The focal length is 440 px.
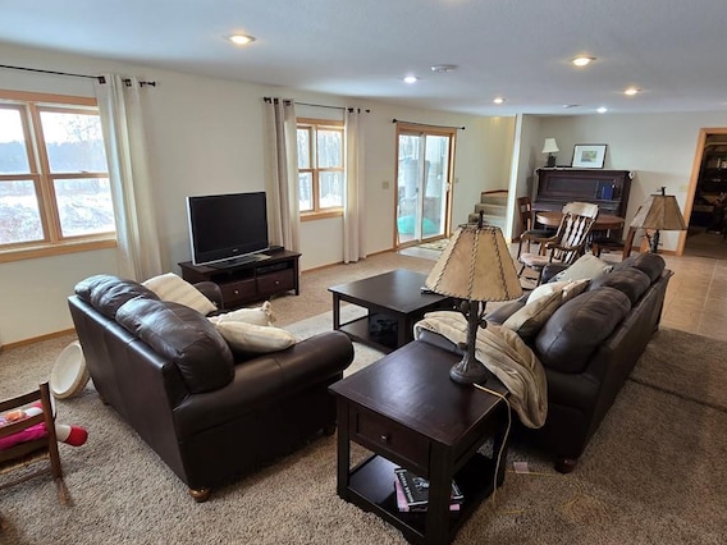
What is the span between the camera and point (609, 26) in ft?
7.70

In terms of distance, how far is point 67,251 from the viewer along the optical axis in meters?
3.61

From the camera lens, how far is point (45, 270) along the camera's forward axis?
11.6 ft

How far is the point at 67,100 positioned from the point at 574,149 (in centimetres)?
739

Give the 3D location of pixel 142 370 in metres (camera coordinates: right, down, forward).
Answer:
(-0.91, 0.41, 1.82)

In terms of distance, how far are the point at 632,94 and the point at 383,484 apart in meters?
4.93

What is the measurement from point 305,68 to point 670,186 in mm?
6144

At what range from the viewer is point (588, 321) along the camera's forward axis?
1.94m

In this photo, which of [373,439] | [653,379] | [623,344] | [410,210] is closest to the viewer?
[373,439]

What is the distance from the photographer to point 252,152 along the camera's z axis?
4773 mm

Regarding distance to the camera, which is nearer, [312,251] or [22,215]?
[22,215]

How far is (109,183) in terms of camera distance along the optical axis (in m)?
3.72

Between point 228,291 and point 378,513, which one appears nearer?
point 378,513

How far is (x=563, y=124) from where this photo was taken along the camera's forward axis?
25.5 ft

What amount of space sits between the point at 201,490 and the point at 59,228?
279 centimetres

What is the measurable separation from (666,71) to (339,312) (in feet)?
10.8

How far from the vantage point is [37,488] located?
1990 mm

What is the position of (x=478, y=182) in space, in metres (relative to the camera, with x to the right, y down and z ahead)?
(2.20, -1.73, 8.43)

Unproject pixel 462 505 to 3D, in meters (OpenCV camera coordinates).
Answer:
(0.40, 0.95, 1.76)

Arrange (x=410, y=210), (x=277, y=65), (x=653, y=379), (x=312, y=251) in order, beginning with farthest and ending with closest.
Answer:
(x=410, y=210) > (x=312, y=251) > (x=277, y=65) > (x=653, y=379)

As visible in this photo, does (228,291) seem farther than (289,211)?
No

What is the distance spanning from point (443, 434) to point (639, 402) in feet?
6.15

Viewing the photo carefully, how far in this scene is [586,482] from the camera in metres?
2.00
